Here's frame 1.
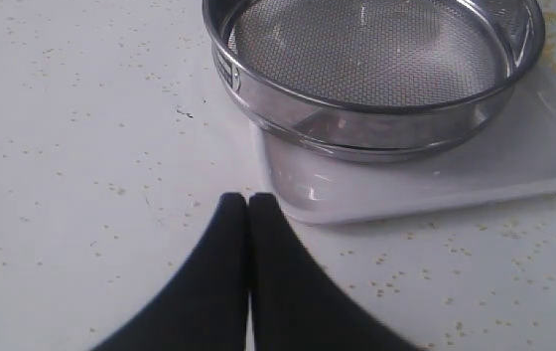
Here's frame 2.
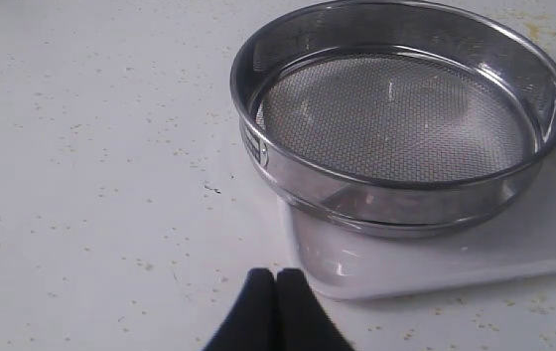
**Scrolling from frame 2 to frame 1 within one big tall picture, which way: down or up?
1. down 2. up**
1. down

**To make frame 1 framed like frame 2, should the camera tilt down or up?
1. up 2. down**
1. up

